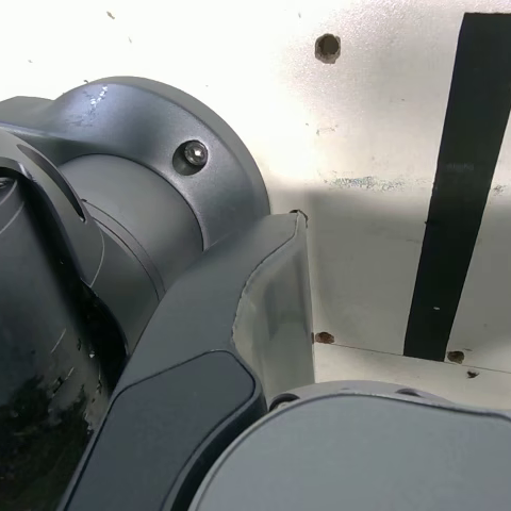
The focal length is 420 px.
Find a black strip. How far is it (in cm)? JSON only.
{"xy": [493, 39], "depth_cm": 12.5}
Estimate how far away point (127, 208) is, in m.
0.133
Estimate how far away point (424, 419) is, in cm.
5.6
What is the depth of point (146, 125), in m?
0.148
